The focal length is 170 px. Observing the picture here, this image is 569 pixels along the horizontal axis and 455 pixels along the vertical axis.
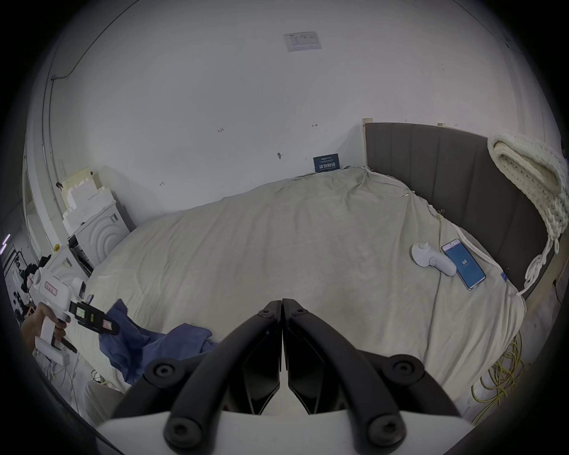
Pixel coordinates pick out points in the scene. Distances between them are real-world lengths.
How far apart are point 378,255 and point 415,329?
8.32 inches

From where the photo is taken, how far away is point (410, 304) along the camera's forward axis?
261mm

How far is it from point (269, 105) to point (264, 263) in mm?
979

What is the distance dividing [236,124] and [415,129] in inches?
39.61

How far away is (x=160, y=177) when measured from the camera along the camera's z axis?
43.03 inches

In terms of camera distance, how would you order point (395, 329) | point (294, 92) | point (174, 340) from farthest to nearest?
1. point (294, 92)
2. point (174, 340)
3. point (395, 329)

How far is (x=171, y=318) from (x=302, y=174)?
3.590 ft

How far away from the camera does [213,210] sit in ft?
3.119

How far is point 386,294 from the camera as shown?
0.299 meters

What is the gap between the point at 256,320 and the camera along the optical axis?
0.253 feet

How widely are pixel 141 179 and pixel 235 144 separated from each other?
934 millimetres

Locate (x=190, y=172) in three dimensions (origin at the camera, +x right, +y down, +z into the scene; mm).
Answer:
(-713, -419, 1095)

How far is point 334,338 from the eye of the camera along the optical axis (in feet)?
0.199

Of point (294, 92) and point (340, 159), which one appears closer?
point (294, 92)

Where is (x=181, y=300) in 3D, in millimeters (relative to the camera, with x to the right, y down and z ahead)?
(-303, 214, 405)

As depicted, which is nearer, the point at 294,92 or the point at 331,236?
the point at 331,236

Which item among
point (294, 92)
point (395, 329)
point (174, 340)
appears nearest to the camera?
point (395, 329)

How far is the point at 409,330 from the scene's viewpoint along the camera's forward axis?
21.9 cm

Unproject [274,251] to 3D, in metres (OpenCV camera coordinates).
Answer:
(-0.031, 0.073, 0.507)

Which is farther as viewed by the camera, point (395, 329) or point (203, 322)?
point (203, 322)

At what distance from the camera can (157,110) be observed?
80.6 cm

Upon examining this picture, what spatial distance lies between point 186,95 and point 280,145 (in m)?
0.787

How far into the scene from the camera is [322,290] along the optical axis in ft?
1.183
